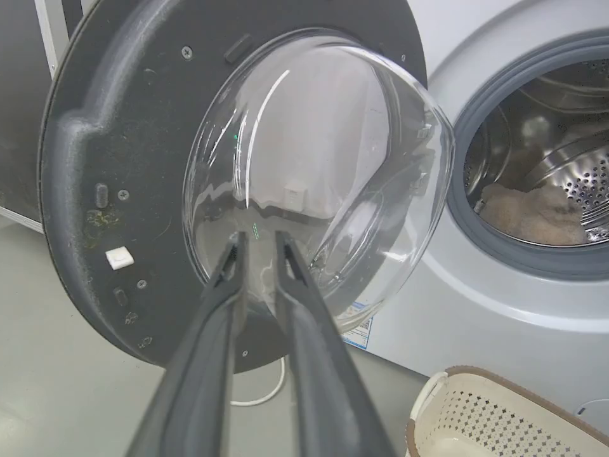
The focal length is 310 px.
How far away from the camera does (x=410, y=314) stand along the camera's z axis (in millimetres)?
640

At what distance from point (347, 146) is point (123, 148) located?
0.182 meters

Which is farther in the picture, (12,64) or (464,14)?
(12,64)

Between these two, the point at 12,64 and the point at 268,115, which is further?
the point at 12,64

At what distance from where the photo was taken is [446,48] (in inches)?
17.48

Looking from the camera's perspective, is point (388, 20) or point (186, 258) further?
point (388, 20)

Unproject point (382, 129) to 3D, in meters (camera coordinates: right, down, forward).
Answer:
(0.072, -0.091, 0.294)

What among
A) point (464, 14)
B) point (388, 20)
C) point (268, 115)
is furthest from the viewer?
point (464, 14)

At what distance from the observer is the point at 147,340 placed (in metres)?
0.263

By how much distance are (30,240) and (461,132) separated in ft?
4.966

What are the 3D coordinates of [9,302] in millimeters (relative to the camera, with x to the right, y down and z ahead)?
(-882, 225, 812)

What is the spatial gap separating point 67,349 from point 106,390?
18.1 centimetres

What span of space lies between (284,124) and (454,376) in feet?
1.716

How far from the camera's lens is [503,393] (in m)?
0.540

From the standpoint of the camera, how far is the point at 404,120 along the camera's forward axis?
297mm

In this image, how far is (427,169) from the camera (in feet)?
1.066

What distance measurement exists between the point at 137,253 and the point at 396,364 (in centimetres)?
67.0

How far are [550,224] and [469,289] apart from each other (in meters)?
0.212

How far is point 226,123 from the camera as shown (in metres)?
0.230

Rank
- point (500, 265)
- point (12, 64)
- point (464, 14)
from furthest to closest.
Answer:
point (12, 64)
point (500, 265)
point (464, 14)

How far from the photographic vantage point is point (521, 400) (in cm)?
52.7

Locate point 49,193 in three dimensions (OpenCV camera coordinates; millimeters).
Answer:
(-170, -23, 185)

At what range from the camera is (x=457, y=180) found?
20.34 inches
